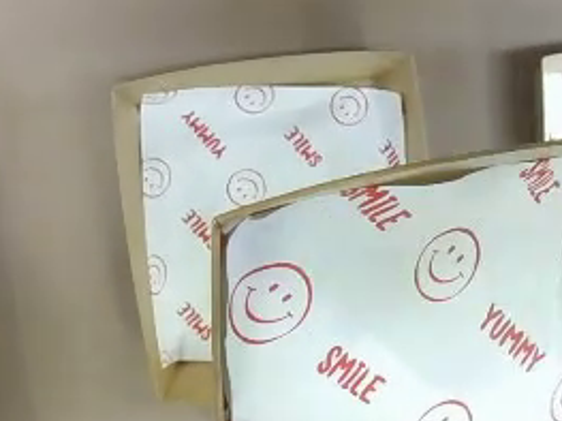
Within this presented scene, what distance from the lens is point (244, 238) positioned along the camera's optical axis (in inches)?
5.59

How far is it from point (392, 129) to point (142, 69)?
0.388 ft

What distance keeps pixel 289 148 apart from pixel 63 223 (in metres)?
0.111

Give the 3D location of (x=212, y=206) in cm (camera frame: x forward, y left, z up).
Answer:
(35.5, 3.1, 0.2)

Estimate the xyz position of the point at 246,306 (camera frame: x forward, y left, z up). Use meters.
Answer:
(0.146, 0.006, -0.018)

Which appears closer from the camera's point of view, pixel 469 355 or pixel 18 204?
pixel 469 355

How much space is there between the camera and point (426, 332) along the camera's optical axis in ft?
0.519

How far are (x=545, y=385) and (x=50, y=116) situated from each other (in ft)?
0.843

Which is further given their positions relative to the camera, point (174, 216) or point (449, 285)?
point (174, 216)

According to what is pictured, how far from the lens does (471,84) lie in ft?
1.188

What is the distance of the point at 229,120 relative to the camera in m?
0.351

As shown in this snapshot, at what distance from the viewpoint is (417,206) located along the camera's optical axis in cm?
15.2

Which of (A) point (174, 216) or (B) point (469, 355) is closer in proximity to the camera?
(B) point (469, 355)

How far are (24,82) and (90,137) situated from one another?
0.041 m

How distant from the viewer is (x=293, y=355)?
15.1 centimetres

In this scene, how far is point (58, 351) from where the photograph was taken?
0.359 m

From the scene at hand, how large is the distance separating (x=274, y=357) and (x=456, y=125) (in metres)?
0.241

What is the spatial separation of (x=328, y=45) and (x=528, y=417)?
0.224 metres

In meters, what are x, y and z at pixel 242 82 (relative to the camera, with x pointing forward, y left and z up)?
(0.347, 0.017, 0.058)

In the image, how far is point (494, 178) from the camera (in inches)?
6.20

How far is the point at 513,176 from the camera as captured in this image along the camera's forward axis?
15.9 cm
